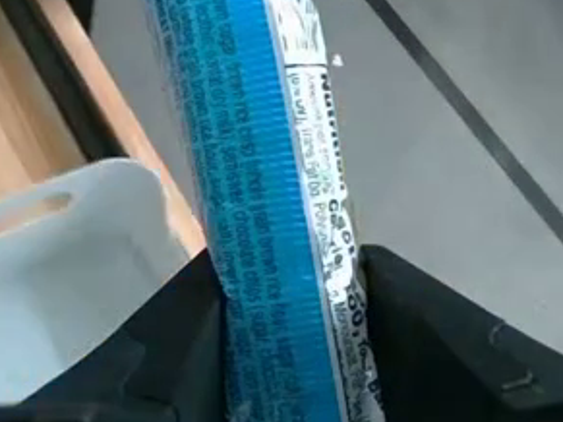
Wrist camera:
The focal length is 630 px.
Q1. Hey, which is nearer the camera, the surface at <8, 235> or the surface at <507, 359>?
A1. surface at <507, 359>

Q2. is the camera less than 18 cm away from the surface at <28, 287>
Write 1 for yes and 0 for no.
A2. 0

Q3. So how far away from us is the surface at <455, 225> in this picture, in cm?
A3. 153.5

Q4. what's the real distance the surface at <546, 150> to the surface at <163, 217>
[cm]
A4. 162.7

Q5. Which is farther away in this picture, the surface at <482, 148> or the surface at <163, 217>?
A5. surface at <482, 148>

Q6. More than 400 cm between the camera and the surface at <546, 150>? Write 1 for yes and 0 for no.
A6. 0

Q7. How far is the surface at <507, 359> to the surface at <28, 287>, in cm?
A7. 31.8

